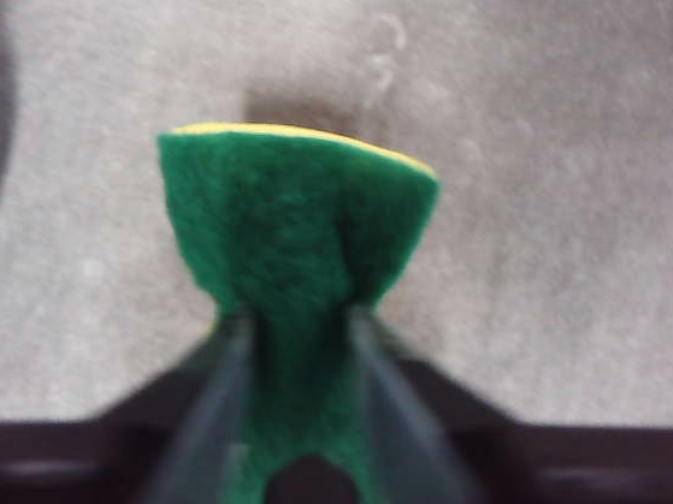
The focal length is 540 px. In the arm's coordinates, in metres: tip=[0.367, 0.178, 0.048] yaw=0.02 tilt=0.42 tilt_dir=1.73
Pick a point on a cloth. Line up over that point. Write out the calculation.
Cloth: pixel (294, 217)
Where the gripper would land: (301, 318)
Error right in the picture ≈ -0.002 m
Error up in the picture ≈ 0.025 m
Picture right, in the arm's axes = (cos(yaw), sin(yaw)) = (cos(0.02), sin(0.02)) = (1.000, 0.020)
Picture up, in the arm's axes = (-sin(yaw), cos(yaw)) = (-0.020, 1.000)
Move = error right * picture right + error up * picture up = -0.002 * (1.000, 0.020) + 0.025 * (-0.020, 1.000) = (-0.003, 0.025) m
Goal = tip + move = (0.367, 0.178) + (-0.003, 0.025) = (0.364, 0.203) m
Length of the move = sqrt((-0.003)^2 + 0.025^2) = 0.025 m
Lined up before the move (within 0.02 m)? 0.025 >= 0.02, so no
